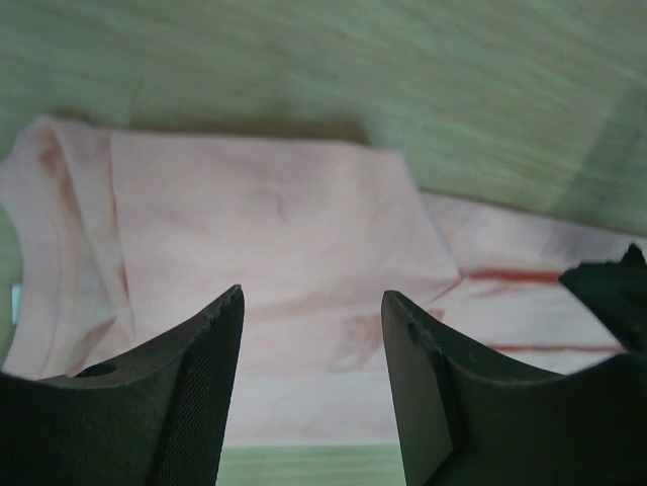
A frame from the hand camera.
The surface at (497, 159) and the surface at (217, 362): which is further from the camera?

The surface at (497, 159) lies farther out.

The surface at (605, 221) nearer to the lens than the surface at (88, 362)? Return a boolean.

false

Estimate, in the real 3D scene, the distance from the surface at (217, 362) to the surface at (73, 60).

Somewhere around 6.3in.

